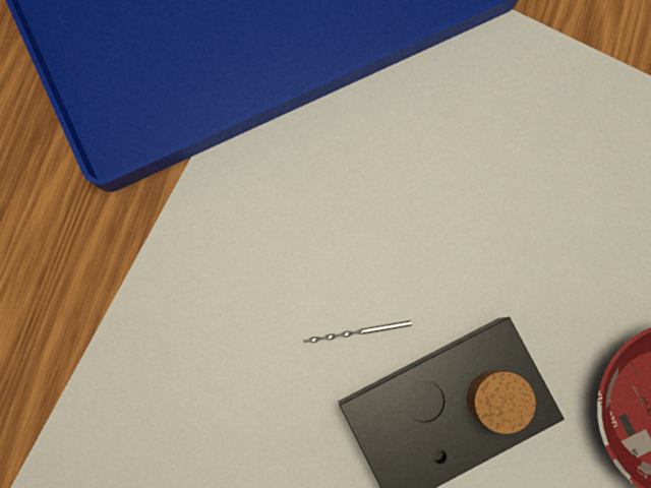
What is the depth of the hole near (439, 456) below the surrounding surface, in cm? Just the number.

1

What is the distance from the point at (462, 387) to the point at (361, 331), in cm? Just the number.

5

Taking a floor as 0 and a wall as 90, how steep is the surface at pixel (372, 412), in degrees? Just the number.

0

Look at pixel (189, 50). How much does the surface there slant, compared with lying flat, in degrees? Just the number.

0

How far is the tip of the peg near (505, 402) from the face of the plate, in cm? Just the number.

2

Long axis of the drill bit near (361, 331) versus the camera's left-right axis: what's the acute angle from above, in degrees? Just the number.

10

